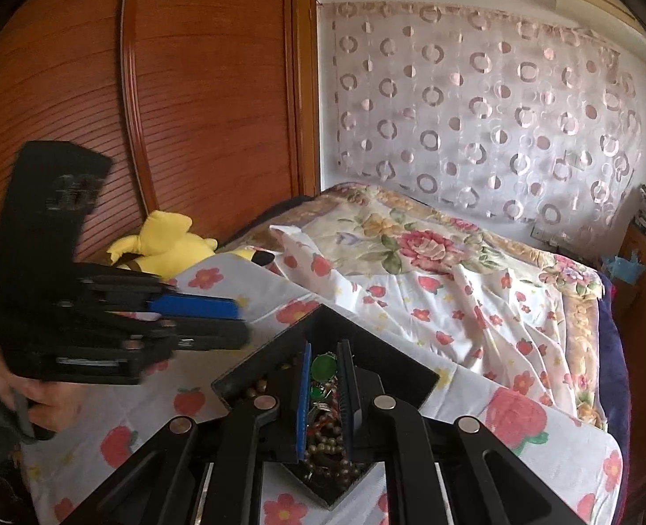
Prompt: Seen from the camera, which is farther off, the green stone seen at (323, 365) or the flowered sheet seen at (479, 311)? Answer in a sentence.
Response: The flowered sheet sits farther back.

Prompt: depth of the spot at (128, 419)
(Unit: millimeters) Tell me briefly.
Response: Looks like 194 mm.

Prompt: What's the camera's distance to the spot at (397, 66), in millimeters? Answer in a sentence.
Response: I'd estimate 1469 mm.

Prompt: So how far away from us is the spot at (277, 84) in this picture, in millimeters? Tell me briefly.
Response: About 960 mm from the camera.

